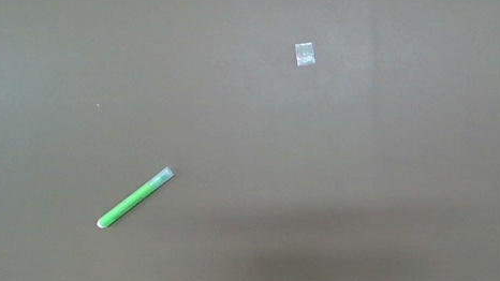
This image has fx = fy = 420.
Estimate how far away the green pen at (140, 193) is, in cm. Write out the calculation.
Actual size ~ 13.3 cm
Edge pixels: (98, 227), (170, 171)
Size in the image = sqrt((170 - 98)**2 + (227 - 171)**2) = 91 px
Depth = focal length * actual size / size in the image = 420 * 13.3 / 91 = 61.4 cm
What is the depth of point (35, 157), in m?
0.585
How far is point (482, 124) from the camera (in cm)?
54.8
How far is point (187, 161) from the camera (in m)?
0.573
